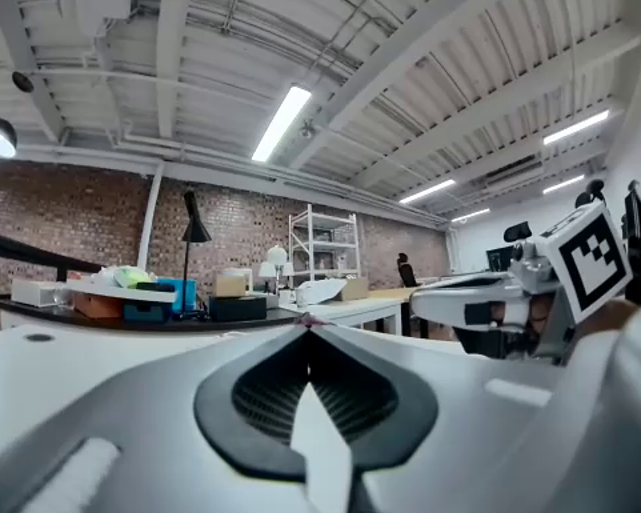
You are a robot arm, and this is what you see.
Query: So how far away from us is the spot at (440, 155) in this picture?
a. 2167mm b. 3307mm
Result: b.
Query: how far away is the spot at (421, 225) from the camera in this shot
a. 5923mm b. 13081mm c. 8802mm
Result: a.
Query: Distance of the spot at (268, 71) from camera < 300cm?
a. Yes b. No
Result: a.
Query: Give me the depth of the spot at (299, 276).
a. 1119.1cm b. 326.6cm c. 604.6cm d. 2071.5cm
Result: b.
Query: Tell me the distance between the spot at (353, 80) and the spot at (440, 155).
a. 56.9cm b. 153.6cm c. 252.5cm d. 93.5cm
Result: c.
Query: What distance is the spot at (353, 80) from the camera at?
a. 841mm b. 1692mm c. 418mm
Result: b.
